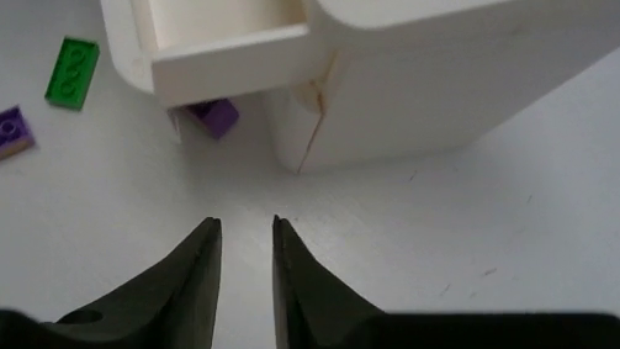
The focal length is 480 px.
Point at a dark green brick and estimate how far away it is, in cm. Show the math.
Position in the image: (70, 82)
Edges: (62, 105), (84, 40)
Size in the image = √((84 - 62)² + (105 - 40)²) = 69 px
Real size ≈ 6.6 cm
Distance from the camera = focal length · real size / size in the image = 480 · 6.6 / 69 = 45.9 cm
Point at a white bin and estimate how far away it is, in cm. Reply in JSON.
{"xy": [402, 8], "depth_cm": 19.3}
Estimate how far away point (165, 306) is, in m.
0.08
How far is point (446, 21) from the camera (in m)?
0.20
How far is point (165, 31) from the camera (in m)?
0.28
